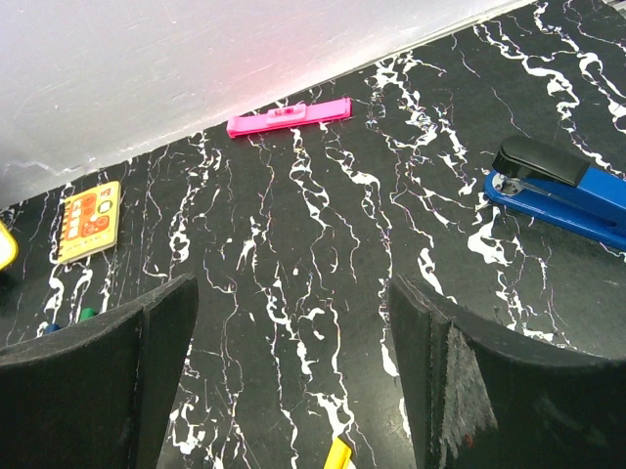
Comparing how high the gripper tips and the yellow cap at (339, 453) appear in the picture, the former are higher.
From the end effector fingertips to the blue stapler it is 9.6 inches.
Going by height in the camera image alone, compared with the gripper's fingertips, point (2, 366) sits lower.
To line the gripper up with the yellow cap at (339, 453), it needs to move 1.0 inches right.
